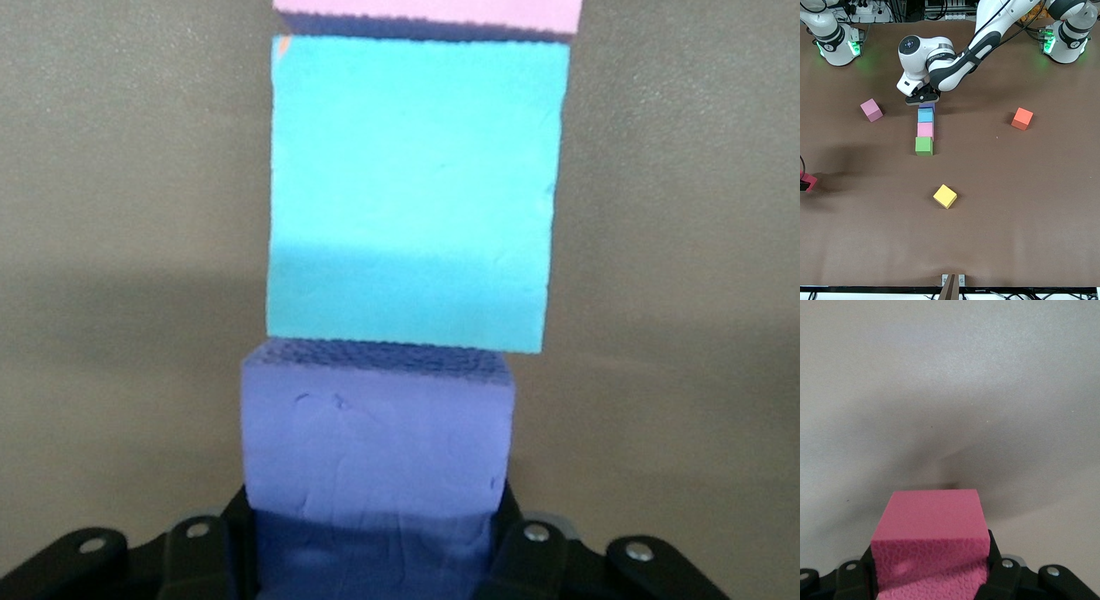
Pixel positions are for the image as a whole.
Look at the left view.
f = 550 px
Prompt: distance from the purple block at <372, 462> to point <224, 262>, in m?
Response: Just about 0.089 metres.

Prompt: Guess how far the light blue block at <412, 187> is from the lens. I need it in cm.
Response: Close to 11.0 centimetres.

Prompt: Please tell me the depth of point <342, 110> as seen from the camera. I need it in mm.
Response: 109 millimetres, roughly.

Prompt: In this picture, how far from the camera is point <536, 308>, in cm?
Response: That's 11.2 centimetres.

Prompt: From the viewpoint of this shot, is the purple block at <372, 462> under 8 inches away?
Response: Yep.

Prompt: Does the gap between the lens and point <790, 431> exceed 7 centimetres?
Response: Yep.

